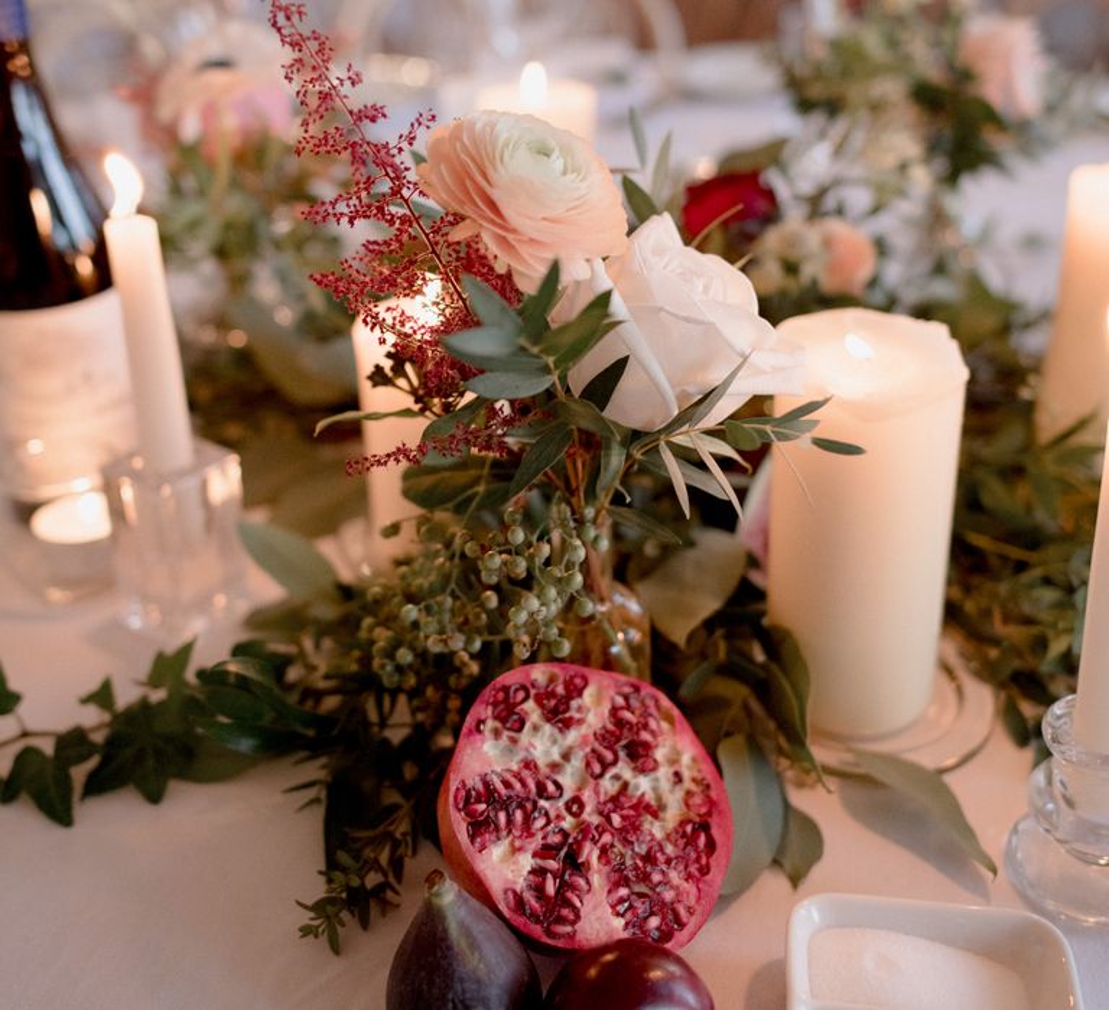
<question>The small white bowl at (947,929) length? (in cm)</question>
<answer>8</answer>
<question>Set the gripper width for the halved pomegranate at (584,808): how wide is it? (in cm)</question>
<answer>9</answer>
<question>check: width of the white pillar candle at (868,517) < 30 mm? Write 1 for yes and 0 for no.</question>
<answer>0</answer>
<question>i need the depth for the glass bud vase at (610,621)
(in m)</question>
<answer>0.60</answer>
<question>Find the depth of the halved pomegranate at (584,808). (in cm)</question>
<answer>56</answer>
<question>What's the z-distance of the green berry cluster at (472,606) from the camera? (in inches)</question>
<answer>23</answer>
